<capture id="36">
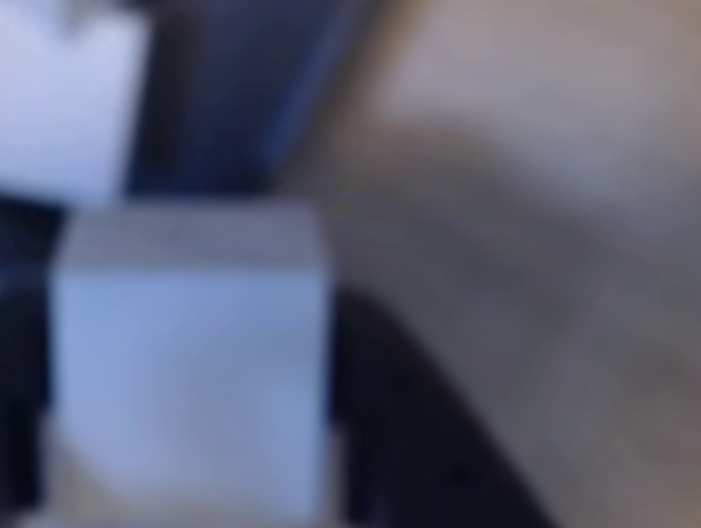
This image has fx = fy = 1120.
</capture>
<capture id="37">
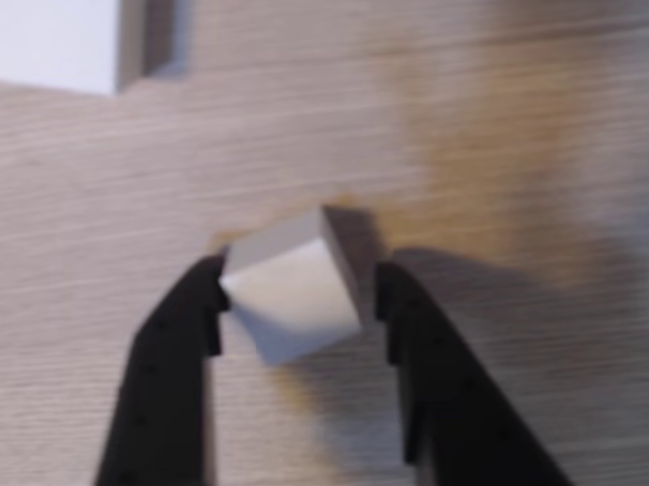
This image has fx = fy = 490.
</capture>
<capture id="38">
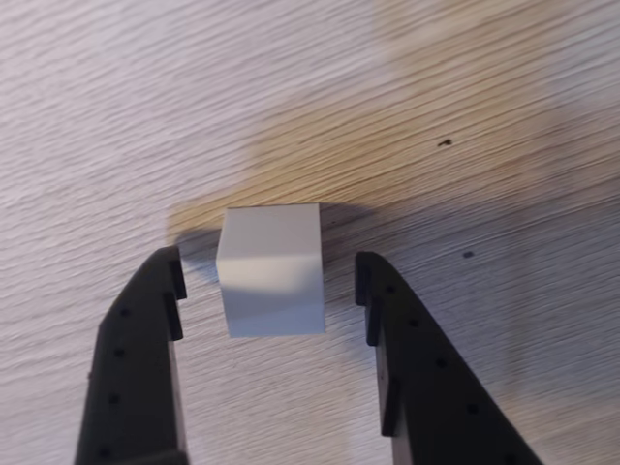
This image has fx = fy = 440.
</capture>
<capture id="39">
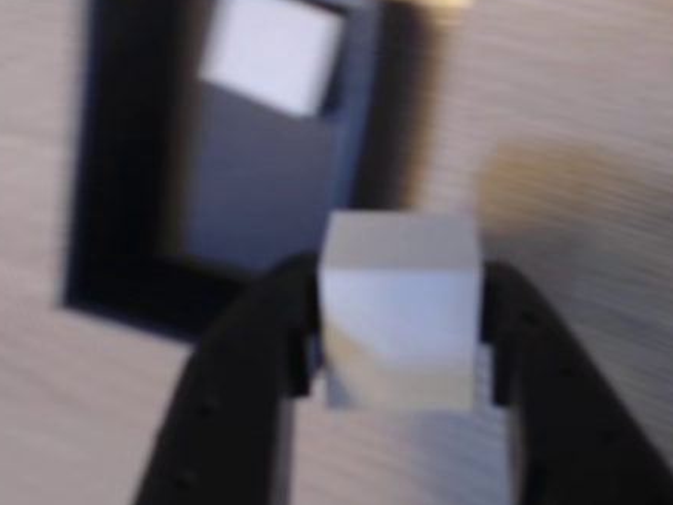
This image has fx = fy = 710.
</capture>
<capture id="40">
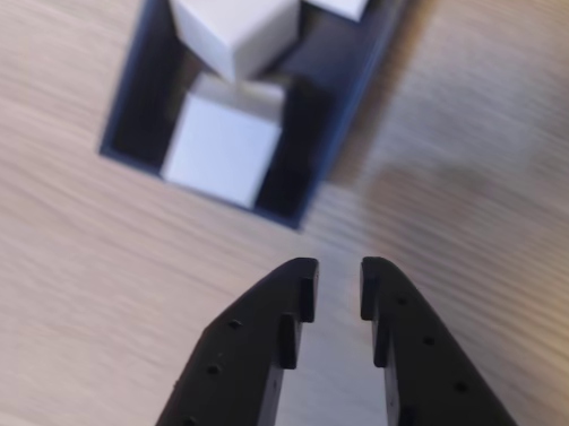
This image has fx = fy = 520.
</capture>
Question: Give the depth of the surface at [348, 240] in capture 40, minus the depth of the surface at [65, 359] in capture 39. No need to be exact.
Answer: -3 cm

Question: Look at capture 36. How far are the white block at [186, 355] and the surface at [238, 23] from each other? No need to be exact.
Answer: About 5 cm

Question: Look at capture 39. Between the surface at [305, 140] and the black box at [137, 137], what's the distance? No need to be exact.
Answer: About 4 cm

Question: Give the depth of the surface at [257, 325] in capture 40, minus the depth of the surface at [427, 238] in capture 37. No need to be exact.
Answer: -2 cm

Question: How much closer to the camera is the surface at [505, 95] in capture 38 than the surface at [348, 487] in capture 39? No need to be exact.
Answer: 7 cm

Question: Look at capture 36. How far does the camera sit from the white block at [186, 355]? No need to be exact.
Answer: About 11 cm

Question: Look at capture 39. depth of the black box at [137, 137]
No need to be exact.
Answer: About 16 cm

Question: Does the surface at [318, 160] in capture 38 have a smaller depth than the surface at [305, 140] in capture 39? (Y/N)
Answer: Y

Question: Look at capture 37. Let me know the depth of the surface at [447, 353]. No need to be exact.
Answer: About 9 cm

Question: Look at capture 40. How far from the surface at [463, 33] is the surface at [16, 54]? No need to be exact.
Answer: About 14 cm

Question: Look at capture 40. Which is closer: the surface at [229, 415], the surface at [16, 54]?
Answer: The surface at [229, 415]

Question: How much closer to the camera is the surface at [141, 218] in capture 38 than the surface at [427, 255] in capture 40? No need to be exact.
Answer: 3 cm

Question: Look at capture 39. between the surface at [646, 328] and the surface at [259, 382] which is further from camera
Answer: The surface at [646, 328]

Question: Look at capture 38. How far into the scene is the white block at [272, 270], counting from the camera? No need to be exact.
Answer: About 11 cm

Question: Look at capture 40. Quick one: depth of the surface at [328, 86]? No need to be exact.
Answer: About 14 cm

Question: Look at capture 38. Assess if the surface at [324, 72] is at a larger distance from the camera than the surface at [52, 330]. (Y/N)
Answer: N

